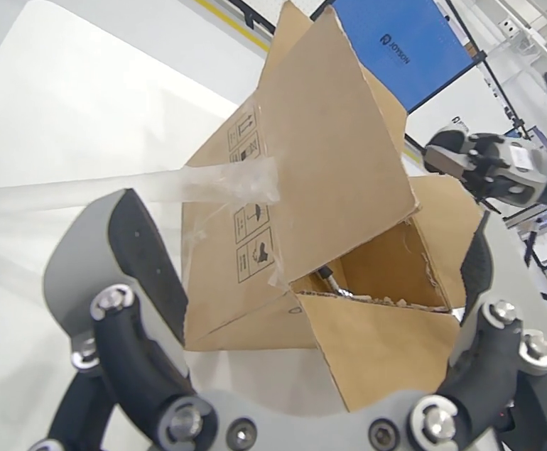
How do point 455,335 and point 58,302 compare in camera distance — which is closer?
point 58,302

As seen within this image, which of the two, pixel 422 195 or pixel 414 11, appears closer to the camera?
pixel 422 195

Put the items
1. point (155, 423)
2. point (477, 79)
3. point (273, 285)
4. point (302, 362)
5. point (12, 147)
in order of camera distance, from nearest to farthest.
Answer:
point (155, 423) → point (273, 285) → point (12, 147) → point (302, 362) → point (477, 79)

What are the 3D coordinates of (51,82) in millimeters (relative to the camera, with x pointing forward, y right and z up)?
(394, -254, 163)

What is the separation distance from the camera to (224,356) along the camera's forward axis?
384mm

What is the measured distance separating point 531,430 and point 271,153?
26.7 cm

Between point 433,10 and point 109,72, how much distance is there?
8.781ft

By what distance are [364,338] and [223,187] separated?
16.9 centimetres

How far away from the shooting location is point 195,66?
1710mm

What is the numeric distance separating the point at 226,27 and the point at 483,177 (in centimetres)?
222.3

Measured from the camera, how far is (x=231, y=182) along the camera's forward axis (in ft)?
0.981

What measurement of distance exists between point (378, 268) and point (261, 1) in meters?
2.273

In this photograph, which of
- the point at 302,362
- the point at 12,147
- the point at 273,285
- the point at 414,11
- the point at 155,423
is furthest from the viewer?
the point at 414,11

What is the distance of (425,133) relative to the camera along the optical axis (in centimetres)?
339.5

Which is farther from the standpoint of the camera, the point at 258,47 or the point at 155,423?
the point at 258,47

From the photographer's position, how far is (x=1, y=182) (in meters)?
0.316

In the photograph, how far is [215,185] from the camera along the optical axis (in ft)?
0.985

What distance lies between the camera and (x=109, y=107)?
0.434m

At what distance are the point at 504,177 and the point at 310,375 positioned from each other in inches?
13.02

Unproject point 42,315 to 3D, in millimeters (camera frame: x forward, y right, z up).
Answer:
(291, -183, -72)

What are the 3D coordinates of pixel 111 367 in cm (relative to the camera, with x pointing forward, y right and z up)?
(7.7, -3.4, -3.0)

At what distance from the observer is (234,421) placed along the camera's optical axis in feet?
0.218

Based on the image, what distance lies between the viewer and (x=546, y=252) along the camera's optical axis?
516.6cm
